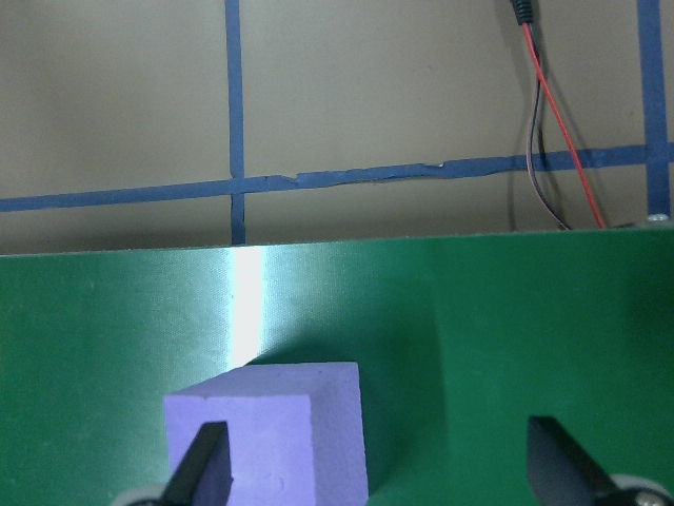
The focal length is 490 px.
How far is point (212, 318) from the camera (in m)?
0.241
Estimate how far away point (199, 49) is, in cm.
32.6
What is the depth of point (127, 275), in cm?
25.6
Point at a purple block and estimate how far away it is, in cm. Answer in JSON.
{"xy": [270, 431], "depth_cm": 17.5}
